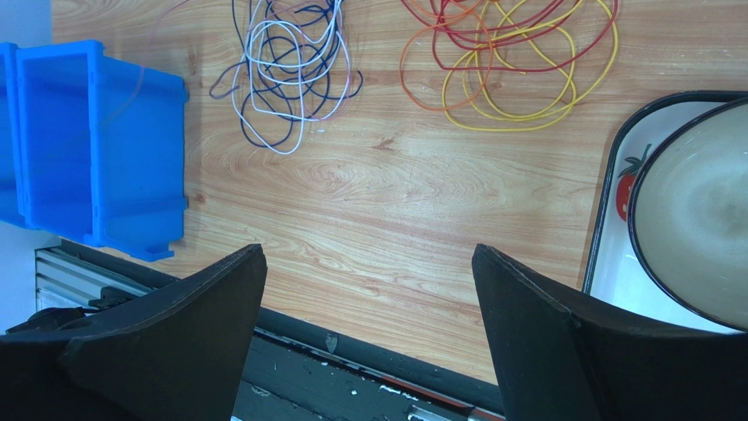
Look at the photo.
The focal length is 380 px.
Input: Along the tool's pointing axis, how far past the tip is the blue bin at column 97, row 140?
Output: 21.2 centimeters.
Input: The white tray at column 606, row 202 vs the bowl at column 702, row 210, closer to tool tip?
Output: Nearer: the white tray
Input: how much do we shift the wrist sideways to center the fingers on the blue bin at column 97, row 140
Output: Estimate: 27.6 centimeters to the left.
